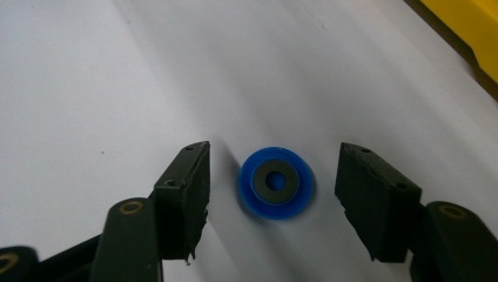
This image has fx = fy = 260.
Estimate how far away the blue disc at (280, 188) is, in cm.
10.2
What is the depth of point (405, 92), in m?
0.12
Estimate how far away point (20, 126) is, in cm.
12.1
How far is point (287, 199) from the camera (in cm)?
10.0
